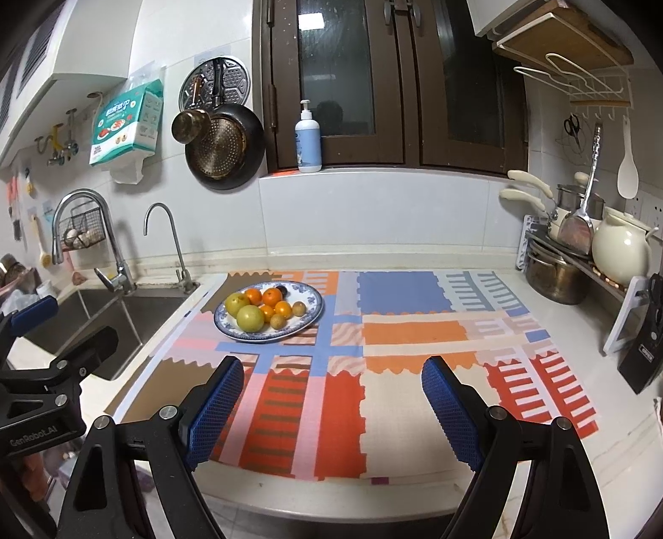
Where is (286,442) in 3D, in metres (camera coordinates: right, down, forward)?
(-0.051, 0.194, 0.244)

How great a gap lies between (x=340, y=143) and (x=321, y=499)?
69.9 centimetres

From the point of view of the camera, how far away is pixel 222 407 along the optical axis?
0.270ft

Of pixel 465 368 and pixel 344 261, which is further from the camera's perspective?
pixel 344 261

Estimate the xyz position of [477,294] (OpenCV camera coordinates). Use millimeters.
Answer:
(325, 52, 516)

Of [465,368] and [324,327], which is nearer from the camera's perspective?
[465,368]

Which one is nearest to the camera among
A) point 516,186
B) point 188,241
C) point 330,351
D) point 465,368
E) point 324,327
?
point 465,368

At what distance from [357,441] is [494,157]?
2.445ft

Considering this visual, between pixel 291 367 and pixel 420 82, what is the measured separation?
0.713 meters

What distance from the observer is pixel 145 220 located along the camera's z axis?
1.484 feet

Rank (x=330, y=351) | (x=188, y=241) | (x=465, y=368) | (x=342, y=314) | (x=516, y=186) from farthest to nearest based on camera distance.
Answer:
(x=188, y=241) > (x=516, y=186) > (x=342, y=314) > (x=330, y=351) > (x=465, y=368)

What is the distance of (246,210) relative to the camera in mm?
639

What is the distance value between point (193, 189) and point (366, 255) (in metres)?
0.498

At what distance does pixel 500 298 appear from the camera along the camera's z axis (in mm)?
489

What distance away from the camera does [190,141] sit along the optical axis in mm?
502

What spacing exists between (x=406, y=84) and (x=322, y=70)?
21.9 centimetres

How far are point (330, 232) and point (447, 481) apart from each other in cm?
57.3

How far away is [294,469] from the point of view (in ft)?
0.699

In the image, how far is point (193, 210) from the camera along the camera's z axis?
25.41 inches

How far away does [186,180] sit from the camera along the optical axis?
0.608 meters

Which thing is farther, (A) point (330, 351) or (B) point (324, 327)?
(B) point (324, 327)

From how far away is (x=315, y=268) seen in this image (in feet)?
2.205

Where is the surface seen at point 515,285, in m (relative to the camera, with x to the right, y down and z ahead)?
(0.462, 0.032, 0.538)
